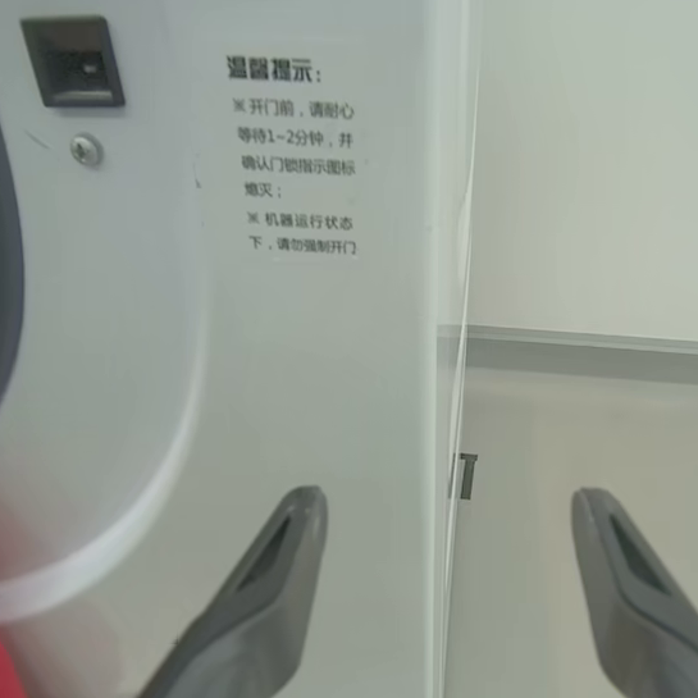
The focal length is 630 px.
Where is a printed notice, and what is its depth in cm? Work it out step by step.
Position in the image: (290, 159)
Edges: (278, 259), (290, 48)
Size in pixels = √((290 − 278)² + (259 − 48)²) = 211 px
Real size ≈ 4.7 cm
Depth = focal length × real size ÷ size in pixels = 630 × 4.7 ÷ 211 = 14.0 cm
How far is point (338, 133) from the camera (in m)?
0.144
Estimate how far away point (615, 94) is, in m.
0.645
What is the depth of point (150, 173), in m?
0.167
